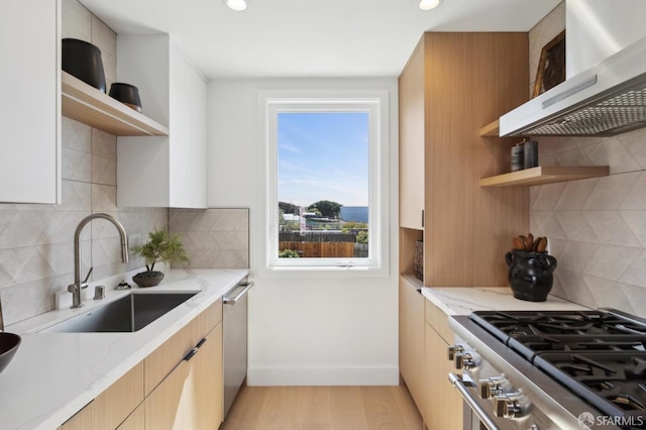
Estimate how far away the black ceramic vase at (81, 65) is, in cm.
142.9
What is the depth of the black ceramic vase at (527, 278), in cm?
159.3
